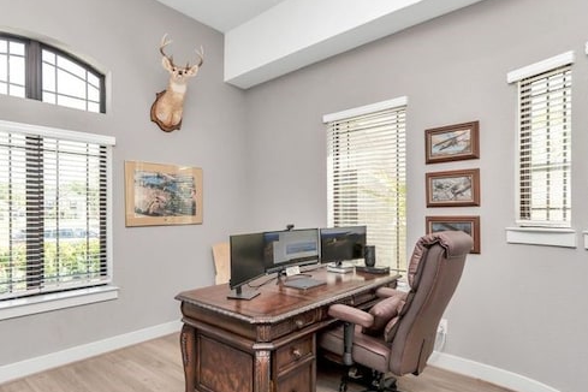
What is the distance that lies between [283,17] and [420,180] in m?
2.38

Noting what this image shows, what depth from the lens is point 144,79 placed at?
367cm

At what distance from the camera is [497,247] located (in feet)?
9.16

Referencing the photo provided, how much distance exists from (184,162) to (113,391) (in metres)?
2.46

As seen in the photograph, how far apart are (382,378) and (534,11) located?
2.90 m

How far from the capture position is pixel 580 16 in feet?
7.95

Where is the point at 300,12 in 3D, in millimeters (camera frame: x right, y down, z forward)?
(55, -1967, 3732)

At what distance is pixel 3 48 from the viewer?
2.86m

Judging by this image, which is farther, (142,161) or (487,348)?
(142,161)

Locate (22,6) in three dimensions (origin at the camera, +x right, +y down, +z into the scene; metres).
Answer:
(-2.33, -1.61, 2.85)

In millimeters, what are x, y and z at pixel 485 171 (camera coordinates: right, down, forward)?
(1577, -196, 2866)

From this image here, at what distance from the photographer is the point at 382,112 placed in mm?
3501

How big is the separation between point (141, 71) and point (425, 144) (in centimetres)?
304

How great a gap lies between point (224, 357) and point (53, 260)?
6.91ft

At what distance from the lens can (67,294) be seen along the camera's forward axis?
2990 millimetres

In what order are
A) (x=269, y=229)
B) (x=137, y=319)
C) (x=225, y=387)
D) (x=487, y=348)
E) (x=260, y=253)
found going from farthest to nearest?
(x=269, y=229) > (x=137, y=319) > (x=487, y=348) > (x=260, y=253) > (x=225, y=387)

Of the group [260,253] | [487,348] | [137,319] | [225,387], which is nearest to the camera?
[225,387]

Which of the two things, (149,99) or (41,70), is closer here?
(41,70)

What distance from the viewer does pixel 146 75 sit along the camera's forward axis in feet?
12.1

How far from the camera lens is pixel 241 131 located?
4730 millimetres

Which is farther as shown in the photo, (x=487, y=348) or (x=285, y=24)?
(x=285, y=24)

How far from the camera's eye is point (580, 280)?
232cm

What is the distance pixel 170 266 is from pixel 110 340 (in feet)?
3.15
